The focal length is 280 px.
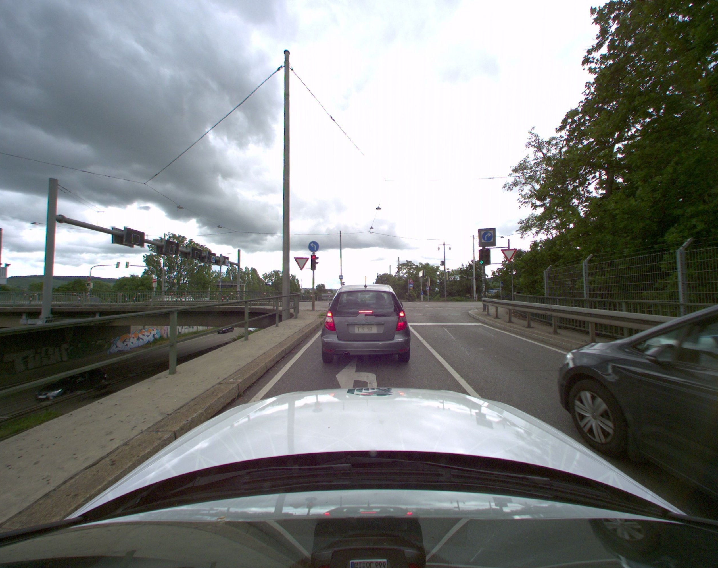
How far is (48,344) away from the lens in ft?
98.8

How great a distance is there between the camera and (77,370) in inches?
1173

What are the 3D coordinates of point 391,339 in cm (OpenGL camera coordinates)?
(61, -102, -508)

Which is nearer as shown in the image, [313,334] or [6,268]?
[313,334]

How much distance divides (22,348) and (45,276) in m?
19.0

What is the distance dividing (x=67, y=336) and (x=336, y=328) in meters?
42.5

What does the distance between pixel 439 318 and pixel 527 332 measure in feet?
15.3

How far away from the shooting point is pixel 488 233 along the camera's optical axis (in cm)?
1508

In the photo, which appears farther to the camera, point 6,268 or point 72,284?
point 72,284

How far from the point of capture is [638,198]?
28.6 ft

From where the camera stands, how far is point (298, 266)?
49.3ft

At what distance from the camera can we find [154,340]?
45.9m

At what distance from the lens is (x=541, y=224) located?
1734 centimetres

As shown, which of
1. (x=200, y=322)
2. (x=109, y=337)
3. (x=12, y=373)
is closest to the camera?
(x=200, y=322)

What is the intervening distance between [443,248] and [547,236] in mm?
12882

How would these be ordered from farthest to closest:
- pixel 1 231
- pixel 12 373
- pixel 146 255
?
pixel 146 255 > pixel 1 231 > pixel 12 373

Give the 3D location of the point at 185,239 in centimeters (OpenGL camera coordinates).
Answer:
(-4994, 1279, -8111)

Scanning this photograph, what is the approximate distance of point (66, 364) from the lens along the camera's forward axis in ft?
105

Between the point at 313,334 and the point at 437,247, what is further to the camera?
the point at 437,247

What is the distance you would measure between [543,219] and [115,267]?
193 feet

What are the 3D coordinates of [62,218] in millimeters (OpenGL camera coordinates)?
(-18607, 4036, -17891)

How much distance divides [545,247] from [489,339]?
485 inches

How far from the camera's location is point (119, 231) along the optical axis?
22388 mm
